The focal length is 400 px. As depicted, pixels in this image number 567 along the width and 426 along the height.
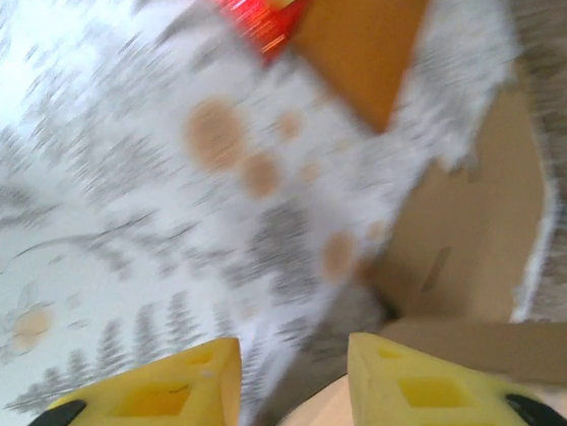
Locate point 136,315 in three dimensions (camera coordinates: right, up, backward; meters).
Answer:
(-0.078, -0.055, -0.211)

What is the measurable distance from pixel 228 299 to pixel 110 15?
168mm

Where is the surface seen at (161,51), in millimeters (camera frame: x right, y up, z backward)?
(-63, 83, -201)

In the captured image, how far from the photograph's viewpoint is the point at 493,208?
21.55 inches

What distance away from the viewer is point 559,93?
1.900ft

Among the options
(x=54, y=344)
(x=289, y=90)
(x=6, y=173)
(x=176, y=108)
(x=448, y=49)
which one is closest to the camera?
(x=6, y=173)

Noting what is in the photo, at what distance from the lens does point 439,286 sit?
0.458 meters

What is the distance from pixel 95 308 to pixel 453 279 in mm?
420

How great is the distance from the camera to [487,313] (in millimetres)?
587

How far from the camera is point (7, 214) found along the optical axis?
16.6 centimetres

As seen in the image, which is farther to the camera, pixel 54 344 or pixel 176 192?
pixel 176 192

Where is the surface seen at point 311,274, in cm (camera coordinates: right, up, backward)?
(2.1, -4.7, -30.3)

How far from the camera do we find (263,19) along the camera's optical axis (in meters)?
0.220

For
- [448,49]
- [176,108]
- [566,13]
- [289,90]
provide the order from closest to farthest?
[176,108] < [289,90] < [448,49] < [566,13]

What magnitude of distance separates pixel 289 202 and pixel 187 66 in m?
0.111

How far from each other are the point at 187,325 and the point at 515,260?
607 millimetres

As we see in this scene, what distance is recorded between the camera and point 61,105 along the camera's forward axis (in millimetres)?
174

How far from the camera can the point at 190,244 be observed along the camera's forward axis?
22.8cm

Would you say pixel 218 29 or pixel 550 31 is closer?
pixel 218 29

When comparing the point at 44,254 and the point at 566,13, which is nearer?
the point at 44,254

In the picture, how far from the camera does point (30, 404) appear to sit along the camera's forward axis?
0.597 ft

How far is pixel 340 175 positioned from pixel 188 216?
13.5 centimetres

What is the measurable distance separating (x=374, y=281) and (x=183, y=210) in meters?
0.206
